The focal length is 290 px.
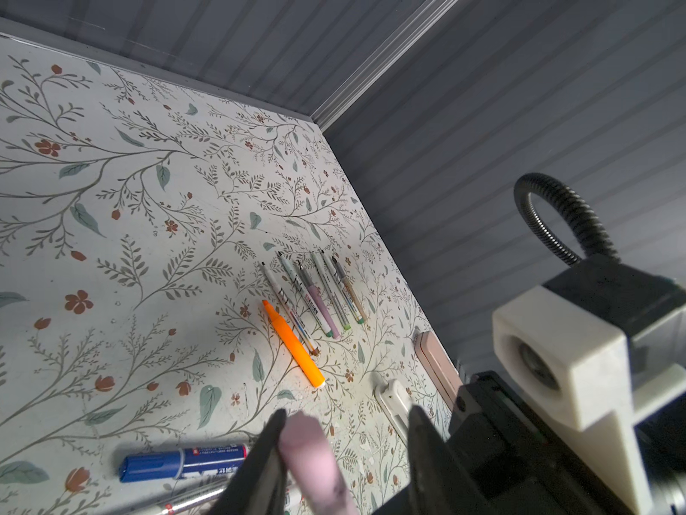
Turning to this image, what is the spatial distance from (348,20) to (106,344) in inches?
24.02

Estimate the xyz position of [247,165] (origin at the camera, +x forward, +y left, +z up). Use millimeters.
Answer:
(447, 147, 132)

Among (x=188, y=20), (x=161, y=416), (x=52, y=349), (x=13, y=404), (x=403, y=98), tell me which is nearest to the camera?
(x=13, y=404)

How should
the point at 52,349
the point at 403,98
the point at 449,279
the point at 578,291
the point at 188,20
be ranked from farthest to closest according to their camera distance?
the point at 449,279, the point at 403,98, the point at 188,20, the point at 52,349, the point at 578,291

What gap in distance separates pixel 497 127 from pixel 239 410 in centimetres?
69.8

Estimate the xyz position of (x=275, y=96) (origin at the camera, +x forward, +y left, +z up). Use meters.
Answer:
(0.629, 0.148, 0.327)

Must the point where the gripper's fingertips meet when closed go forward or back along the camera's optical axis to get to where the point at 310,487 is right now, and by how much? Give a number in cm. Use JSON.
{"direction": "back", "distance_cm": 1.7}

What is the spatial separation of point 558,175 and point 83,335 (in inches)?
31.10

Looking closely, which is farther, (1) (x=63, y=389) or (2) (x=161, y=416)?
(2) (x=161, y=416)

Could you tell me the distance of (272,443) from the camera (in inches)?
3.06

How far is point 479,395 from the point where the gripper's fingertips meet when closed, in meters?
0.100

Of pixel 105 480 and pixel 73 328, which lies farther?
pixel 73 328

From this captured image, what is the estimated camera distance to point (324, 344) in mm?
410

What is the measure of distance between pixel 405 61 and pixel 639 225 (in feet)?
1.950

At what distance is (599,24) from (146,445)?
87.9 centimetres

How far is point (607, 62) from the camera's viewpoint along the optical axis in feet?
1.760

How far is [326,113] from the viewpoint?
77.0cm

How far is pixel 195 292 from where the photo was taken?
294mm

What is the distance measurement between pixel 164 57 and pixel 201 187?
210mm

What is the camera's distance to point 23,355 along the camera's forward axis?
18.7 cm

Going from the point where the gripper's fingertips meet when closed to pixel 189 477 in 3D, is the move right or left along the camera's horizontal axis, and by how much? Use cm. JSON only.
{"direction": "left", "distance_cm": 11.8}

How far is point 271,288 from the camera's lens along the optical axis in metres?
0.376

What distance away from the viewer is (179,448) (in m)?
0.228

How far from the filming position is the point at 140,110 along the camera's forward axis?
13.30 inches

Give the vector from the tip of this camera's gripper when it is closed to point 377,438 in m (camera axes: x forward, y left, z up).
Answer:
(0.311, -0.048, -0.187)

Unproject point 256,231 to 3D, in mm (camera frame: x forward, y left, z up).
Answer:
(400, 119, 34)

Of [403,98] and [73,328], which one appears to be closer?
[73,328]
